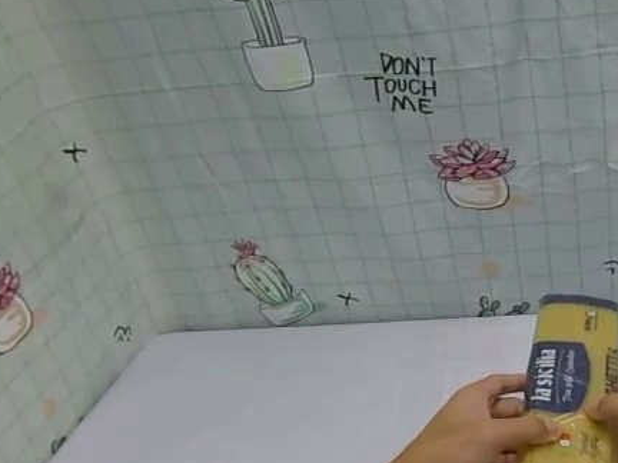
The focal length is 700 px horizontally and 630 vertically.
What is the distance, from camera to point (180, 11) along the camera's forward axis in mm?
691

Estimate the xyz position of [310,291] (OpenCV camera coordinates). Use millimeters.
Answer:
(2, 77, 833)

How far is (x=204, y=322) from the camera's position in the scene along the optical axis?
88.5 cm

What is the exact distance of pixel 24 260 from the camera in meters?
0.681

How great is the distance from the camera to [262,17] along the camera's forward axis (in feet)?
2.197

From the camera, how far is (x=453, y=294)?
0.776 m

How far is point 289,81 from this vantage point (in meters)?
0.696

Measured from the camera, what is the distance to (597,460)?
419 millimetres

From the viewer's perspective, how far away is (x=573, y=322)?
0.570m

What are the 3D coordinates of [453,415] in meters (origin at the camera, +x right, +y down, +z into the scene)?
(0.097, 0.140, 0.461)

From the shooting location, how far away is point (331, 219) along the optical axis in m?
0.769
